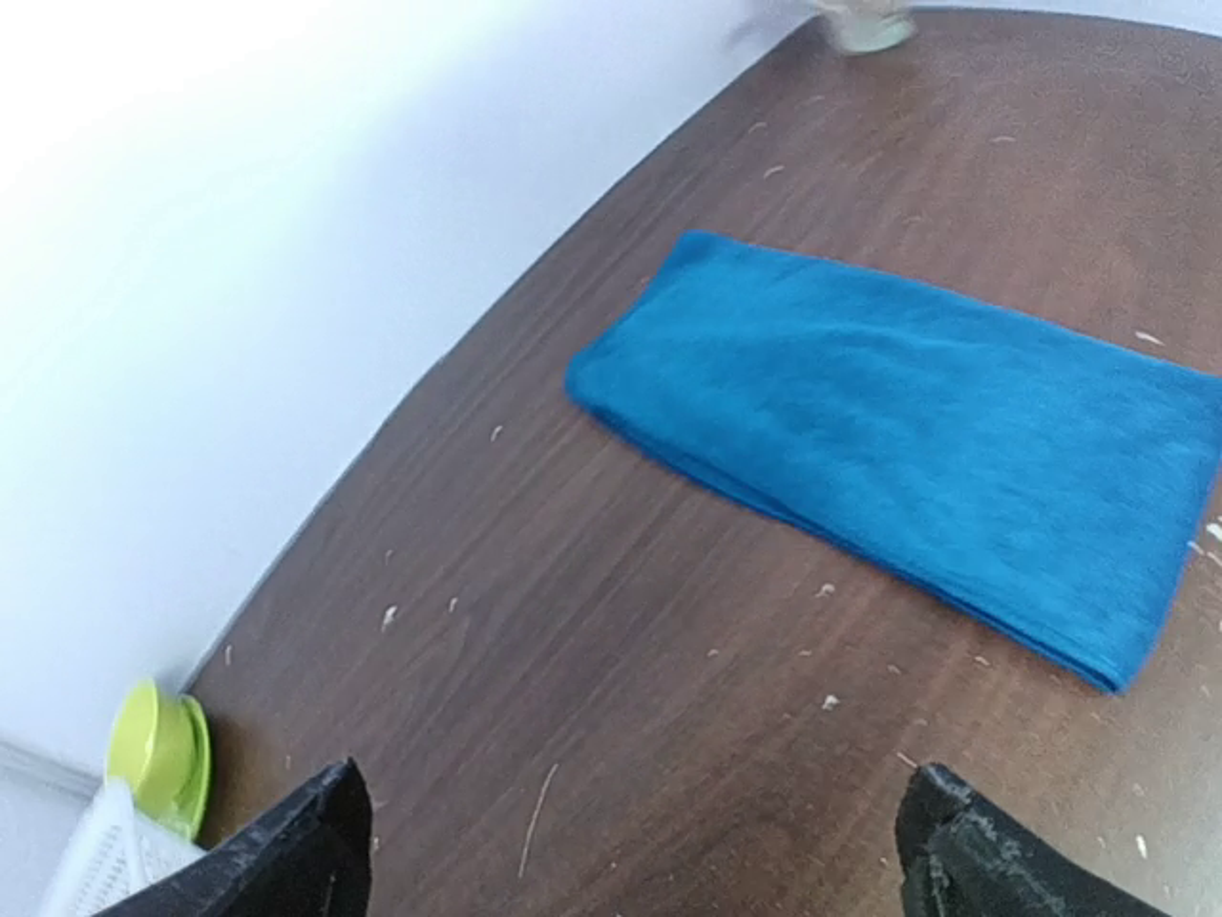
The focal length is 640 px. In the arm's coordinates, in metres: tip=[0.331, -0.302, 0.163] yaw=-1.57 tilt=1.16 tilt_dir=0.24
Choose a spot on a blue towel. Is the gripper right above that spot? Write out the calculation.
Blue towel: at (1016, 463)
Where the gripper would land: (835, 857)
Gap right in the picture: about 0.102 m
Gap up in the picture: about 0.131 m
Picture right, in the arm's axes = (cos(yaw), sin(yaw)) = (cos(-1.57), sin(-1.57)) = (0.001, -1.000)
Picture up, in the arm's axes = (-sin(yaw), cos(yaw)) = (1.000, 0.001)
Move = gap right * picture right + gap up * picture up = 0.102 * (0.001, -1.000) + 0.131 * (1.000, 0.001) = (0.131, -0.102) m
Goal = tip + move = (0.331, -0.302) + (0.131, -0.102) = (0.462, -0.404) m
Length of the move = sqrt(0.131^2 + (-0.102)^2) = 0.166 m
Lined up (within 0.02 m)? 0.166 >= 0.02, so no
